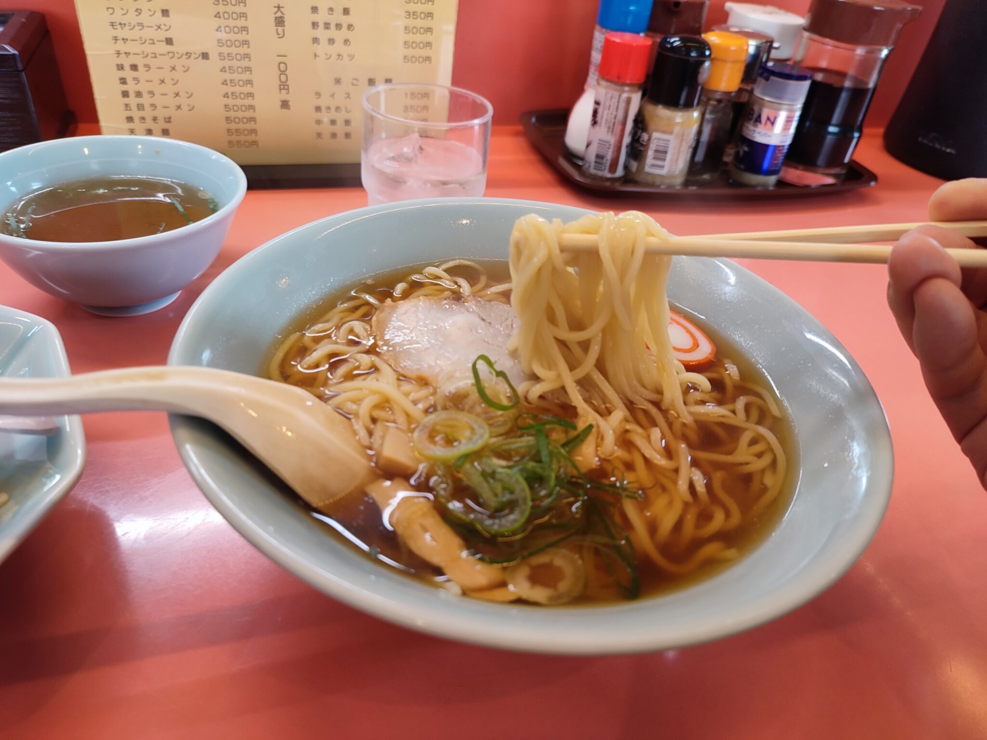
In camera coordinates, the spice shaker at (669, 112) has a depth of 0.45 m.
Between the black plastic tray at (720, 187) and the drinking glass at (423, 142), the one closer to the camera is the drinking glass.
Straight-line distance, the spice shaker at (669, 112) to the black plastic tray at (720, 187): 0.07 m.
The spot at pixel (65, 434) lies at roughly 0.26 m from the camera.
